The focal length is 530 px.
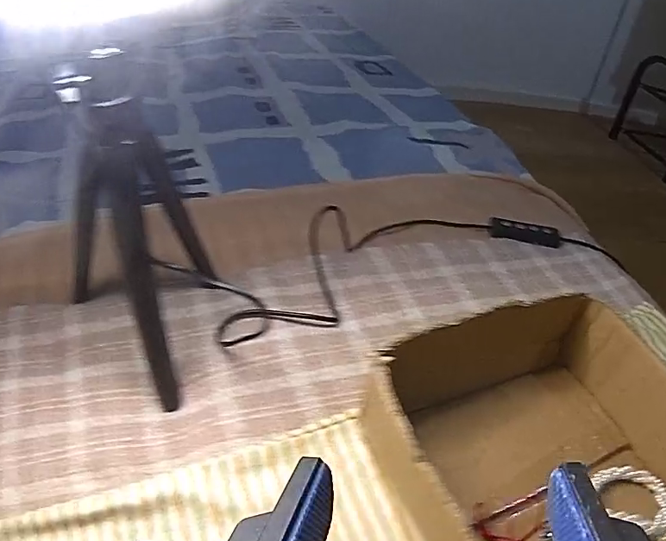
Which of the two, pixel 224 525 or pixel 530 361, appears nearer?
pixel 224 525

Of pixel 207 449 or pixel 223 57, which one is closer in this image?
pixel 207 449

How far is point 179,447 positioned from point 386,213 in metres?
0.284

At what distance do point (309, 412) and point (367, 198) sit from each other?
9.75 inches

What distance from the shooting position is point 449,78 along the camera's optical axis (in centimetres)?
169.0

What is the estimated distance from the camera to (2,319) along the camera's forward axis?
1.097 ft

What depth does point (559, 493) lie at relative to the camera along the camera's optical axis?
95 mm

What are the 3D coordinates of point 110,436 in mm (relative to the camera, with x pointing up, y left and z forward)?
(-89, 131, 275)

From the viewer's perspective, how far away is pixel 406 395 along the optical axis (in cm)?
28.5

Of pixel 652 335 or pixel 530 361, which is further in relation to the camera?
pixel 652 335

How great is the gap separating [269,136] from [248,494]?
1.503 ft

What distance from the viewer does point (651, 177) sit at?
1.508 m

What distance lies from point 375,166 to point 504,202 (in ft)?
0.475

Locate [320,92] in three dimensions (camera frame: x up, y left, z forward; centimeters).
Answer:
(26.4, 2.6, 76.4)

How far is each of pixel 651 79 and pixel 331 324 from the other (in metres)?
1.944

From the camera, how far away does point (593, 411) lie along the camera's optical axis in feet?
0.999

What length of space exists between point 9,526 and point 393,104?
0.704 meters

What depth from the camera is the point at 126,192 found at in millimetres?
263

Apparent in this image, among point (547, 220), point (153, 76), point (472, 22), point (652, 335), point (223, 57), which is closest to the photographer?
point (652, 335)

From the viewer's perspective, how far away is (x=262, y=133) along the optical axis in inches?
24.66

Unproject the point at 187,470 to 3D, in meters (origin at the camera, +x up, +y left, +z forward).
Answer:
(-0.100, 0.079, 0.257)

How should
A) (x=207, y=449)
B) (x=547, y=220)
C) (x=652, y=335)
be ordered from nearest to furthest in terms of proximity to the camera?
1. (x=207, y=449)
2. (x=652, y=335)
3. (x=547, y=220)

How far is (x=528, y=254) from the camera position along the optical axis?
0.450 meters
